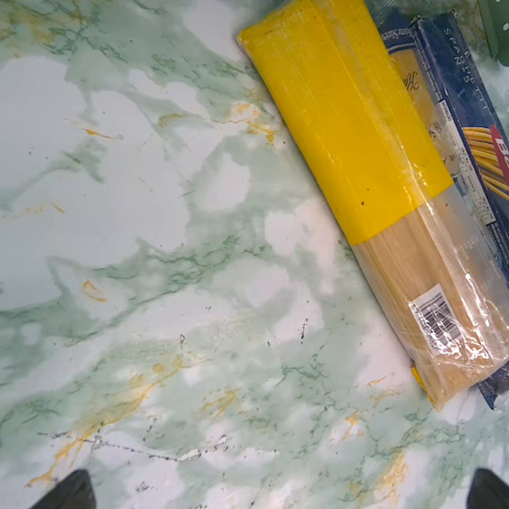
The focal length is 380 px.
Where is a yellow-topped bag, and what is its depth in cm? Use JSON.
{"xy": [314, 47], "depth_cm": 23.2}
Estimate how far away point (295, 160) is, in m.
0.25
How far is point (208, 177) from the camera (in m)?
0.21
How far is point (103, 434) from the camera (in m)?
0.17
